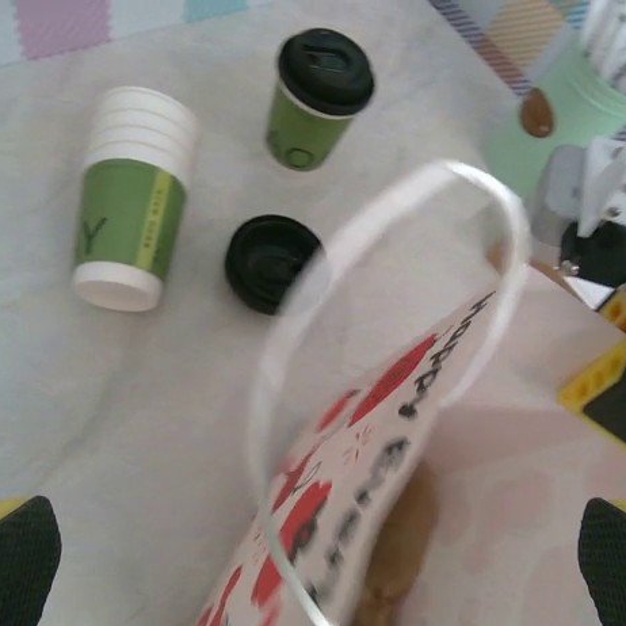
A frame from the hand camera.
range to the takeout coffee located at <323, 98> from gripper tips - 41.0 cm
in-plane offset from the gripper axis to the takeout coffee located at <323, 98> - right by 0.7 cm, then up by 5.0 cm
